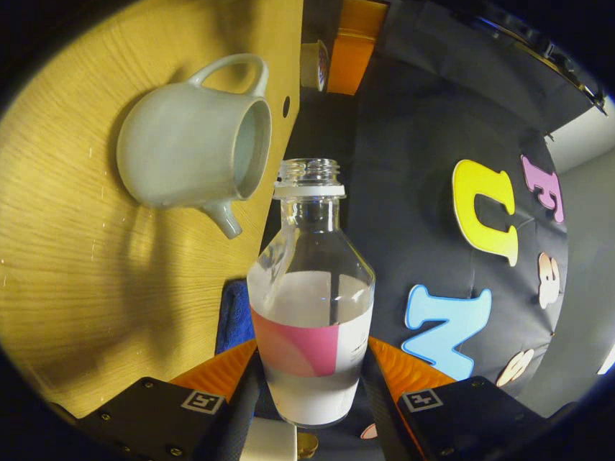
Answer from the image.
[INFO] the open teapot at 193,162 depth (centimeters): 8
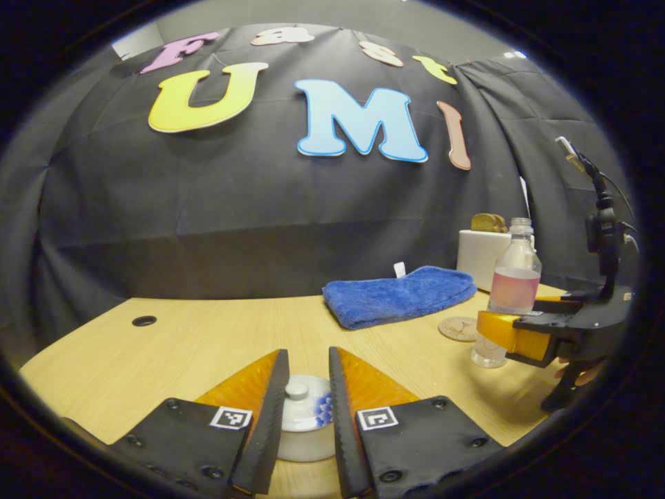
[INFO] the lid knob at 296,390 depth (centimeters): 11
